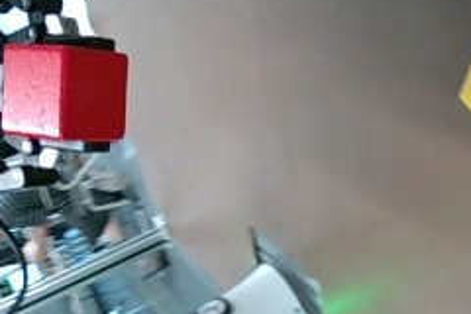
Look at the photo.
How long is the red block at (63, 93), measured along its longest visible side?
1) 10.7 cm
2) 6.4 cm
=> 2) 6.4 cm
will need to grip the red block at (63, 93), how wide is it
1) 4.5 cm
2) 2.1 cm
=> 1) 4.5 cm
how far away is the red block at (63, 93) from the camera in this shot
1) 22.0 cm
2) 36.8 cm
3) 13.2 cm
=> 2) 36.8 cm
